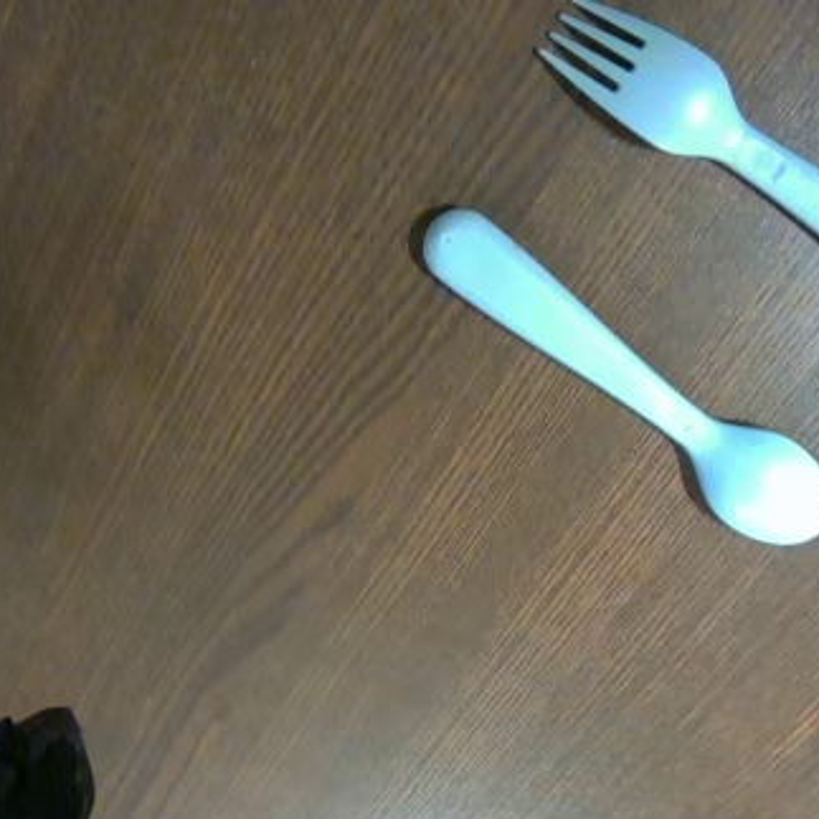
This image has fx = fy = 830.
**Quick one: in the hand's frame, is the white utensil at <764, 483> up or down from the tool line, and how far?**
0.045 m down.

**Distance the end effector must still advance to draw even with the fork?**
0.170 m.

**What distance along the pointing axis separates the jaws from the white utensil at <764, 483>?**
0.161 m.

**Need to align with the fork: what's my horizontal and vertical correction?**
0.045 m to the right, 0.070 m up.

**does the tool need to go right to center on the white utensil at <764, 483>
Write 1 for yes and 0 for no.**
1

